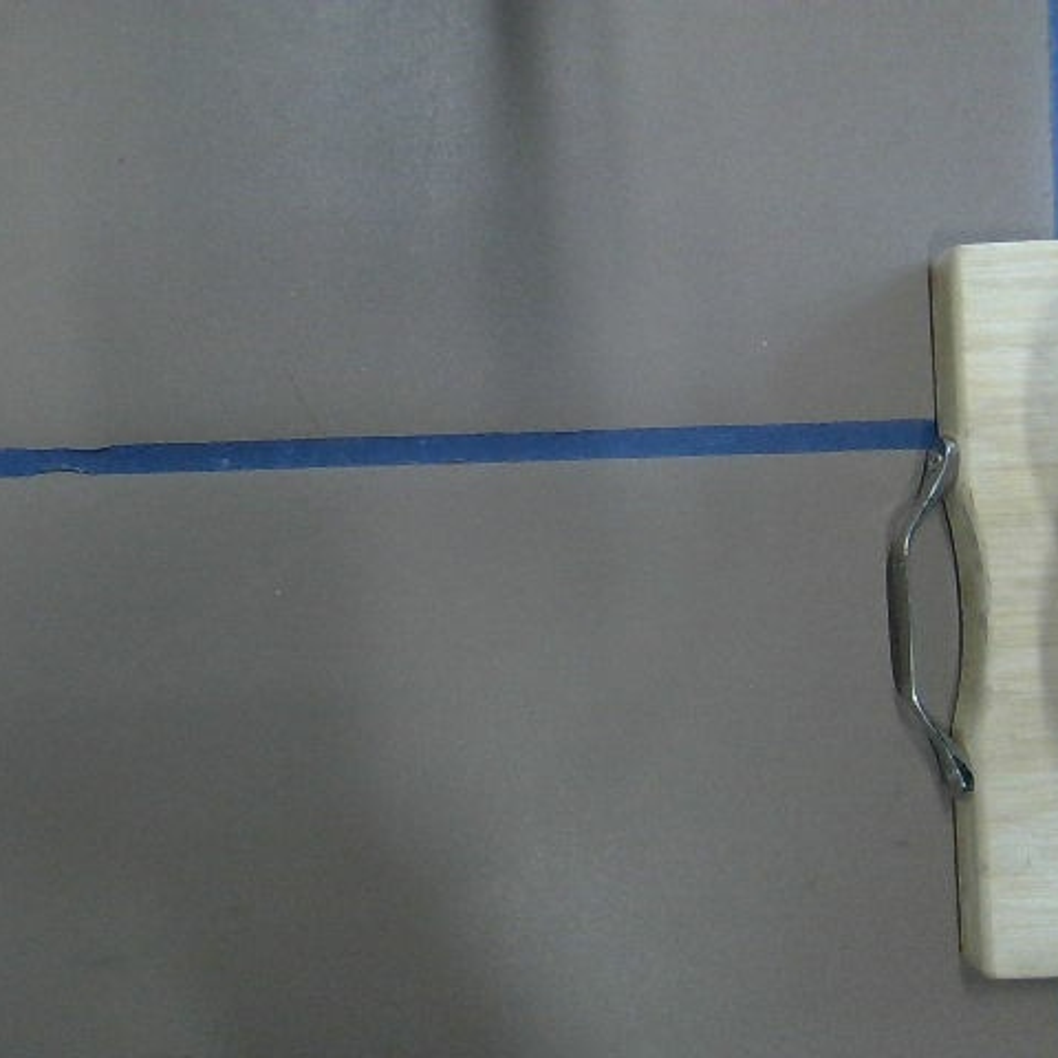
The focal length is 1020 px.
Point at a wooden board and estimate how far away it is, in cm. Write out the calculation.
Position in the image: (1023, 309)
Opposite edges: (1027, 243), (1027, 975)
Span in the image = 975 - 243 = 732 px
Physical span: about 23.7 cm
Depth = focal length * physical span / span in the image = 1020 * 23.7 / 732 = 33.0 cm
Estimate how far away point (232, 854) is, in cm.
34.7
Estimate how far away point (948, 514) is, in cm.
34.2
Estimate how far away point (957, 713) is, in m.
0.339
